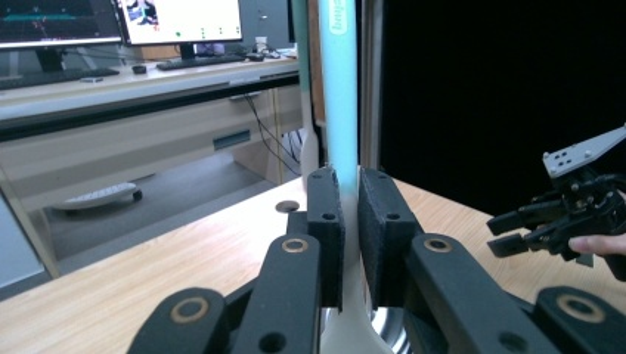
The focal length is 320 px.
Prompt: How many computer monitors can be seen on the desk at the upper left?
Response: Two monitors can be seen there.

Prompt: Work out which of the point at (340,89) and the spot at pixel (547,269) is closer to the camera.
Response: point at (340,89)

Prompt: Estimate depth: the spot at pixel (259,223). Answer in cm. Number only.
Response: 60.5

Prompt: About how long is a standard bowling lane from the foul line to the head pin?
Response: It is 60 feet, or about 18.3 metres, long.

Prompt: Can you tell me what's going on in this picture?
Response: A black gripper holds an upright light blue and white utensil over a wooden table, with another gripper at the right and a desk with monitors in the background.

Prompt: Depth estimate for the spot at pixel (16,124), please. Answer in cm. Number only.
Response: 87.6

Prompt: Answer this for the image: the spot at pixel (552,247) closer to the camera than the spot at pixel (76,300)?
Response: Yep.

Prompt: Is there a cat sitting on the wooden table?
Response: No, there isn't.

